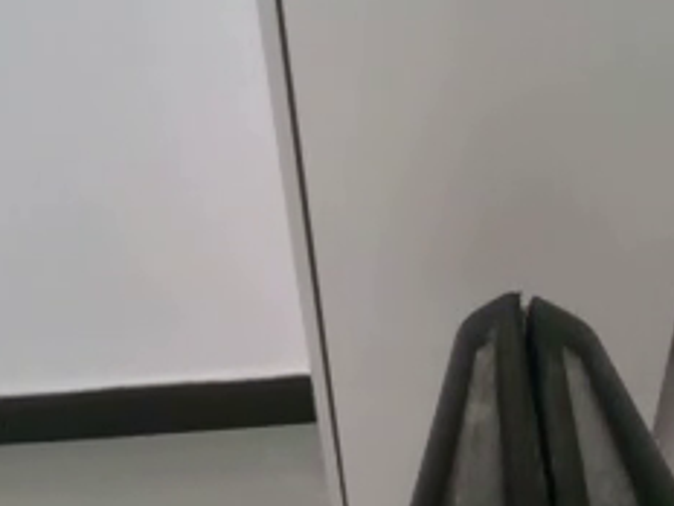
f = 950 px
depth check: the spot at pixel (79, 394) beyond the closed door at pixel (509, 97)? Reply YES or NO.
YES
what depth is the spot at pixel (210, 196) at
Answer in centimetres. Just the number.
90.6
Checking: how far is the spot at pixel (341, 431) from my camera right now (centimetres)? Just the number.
68.4
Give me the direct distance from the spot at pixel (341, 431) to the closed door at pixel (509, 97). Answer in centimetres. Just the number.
27.8
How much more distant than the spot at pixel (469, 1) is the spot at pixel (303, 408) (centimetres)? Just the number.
56.5
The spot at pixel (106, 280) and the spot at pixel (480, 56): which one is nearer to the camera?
spot at pixel (480, 56)
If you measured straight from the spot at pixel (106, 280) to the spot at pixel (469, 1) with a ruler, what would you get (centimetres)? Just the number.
57.2
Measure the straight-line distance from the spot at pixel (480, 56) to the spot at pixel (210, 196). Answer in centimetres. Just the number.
43.8
